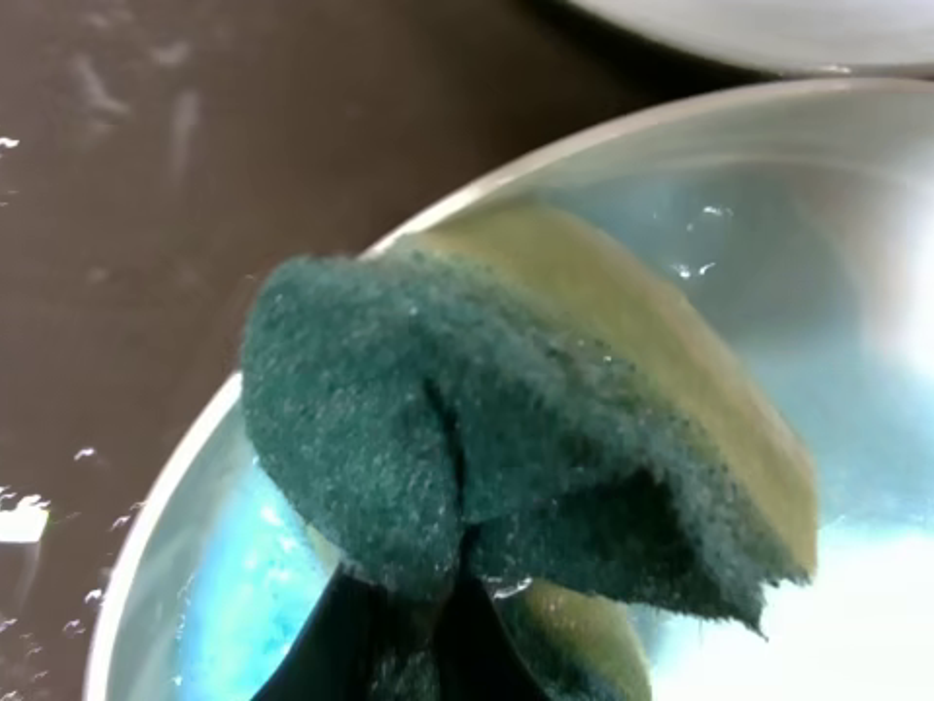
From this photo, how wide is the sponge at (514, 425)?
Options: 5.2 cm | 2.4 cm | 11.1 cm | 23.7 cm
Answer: 5.2 cm
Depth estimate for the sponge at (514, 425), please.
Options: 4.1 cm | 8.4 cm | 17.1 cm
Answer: 8.4 cm
